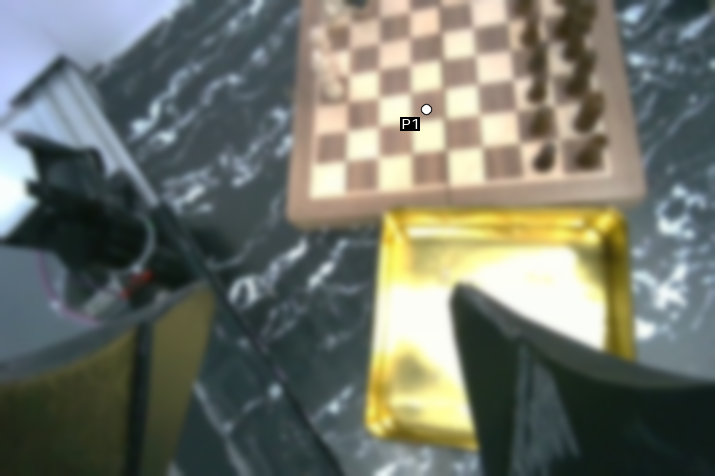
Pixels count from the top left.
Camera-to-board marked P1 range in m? 0.380 metres.
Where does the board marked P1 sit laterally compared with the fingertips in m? Right by 0.078 metres.
